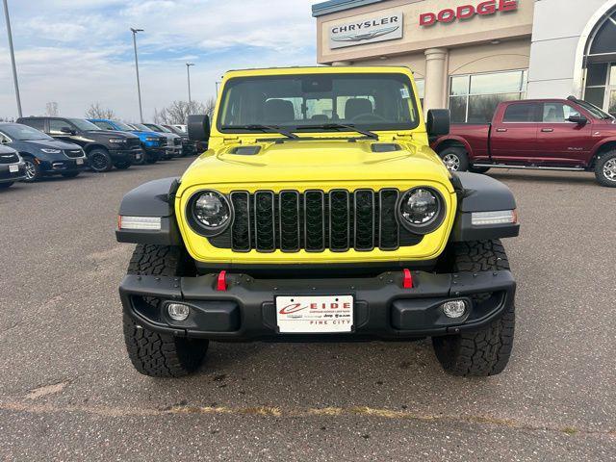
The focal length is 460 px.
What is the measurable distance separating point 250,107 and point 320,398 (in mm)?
2165

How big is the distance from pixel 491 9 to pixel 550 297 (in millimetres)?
18134

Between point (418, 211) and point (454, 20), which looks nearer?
point (418, 211)

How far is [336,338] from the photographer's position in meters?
2.20

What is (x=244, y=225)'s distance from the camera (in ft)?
7.27

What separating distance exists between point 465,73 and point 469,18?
2289 millimetres

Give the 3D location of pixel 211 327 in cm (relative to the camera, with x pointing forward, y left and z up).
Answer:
(215, 45, -45)

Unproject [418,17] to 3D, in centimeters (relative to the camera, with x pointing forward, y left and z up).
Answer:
(2078, -498, 963)

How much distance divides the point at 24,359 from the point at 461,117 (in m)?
21.1

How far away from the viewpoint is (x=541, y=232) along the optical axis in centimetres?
607

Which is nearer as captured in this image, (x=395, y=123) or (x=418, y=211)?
(x=418, y=211)

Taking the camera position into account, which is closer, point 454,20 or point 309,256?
point 309,256

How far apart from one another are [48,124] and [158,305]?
1457 centimetres

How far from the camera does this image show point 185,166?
17.0 m

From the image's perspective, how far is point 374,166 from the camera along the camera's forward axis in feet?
7.25

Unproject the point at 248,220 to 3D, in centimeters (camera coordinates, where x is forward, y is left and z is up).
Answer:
(219, 28, 5)

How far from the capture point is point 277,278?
231 centimetres

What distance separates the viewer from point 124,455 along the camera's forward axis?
82.6 inches

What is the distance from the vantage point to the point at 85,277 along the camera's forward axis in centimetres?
453

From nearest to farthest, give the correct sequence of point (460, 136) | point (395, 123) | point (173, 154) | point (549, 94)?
point (395, 123)
point (460, 136)
point (549, 94)
point (173, 154)

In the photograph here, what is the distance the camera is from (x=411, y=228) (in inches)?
86.0

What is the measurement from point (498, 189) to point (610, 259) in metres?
3.34

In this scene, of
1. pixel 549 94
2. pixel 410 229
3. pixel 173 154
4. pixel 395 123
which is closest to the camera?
pixel 410 229
